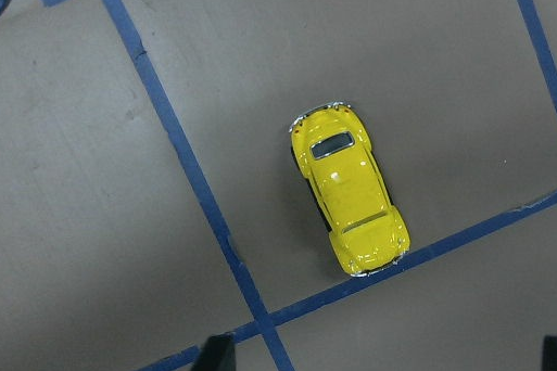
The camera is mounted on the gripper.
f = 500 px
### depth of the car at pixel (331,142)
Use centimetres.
29.7 centimetres.

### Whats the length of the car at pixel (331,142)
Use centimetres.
10.9 centimetres.

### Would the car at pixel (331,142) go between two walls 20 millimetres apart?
No.

